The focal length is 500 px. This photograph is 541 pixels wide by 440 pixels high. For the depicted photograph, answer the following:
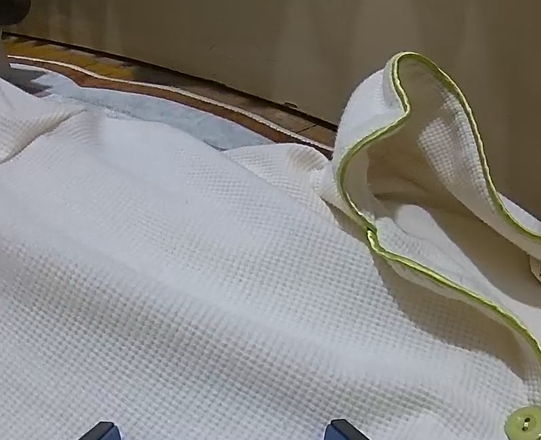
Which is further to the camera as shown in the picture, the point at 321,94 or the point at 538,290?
the point at 321,94

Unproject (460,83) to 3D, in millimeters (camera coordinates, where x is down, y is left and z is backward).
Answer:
(-89, -119, -295)

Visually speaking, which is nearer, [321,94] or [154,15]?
[321,94]

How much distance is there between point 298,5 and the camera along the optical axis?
0.346 m

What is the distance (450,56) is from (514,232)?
12.1 centimetres

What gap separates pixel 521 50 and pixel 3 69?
45.5 cm

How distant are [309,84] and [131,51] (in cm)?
22.1

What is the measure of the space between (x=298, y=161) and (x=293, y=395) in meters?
0.165

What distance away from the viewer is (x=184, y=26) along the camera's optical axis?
1.404 feet

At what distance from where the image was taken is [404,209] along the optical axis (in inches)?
9.99

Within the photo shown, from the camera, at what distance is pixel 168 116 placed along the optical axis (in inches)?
14.59

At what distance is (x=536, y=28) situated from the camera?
246 mm

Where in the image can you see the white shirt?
[107,284]

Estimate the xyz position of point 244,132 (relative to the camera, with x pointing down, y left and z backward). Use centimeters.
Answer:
(-6.1, 1.7, -34.9)

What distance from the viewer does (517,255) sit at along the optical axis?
23.9 cm

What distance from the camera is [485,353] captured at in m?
0.172

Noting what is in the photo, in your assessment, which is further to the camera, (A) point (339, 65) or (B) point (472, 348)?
(A) point (339, 65)

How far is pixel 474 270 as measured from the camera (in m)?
0.226
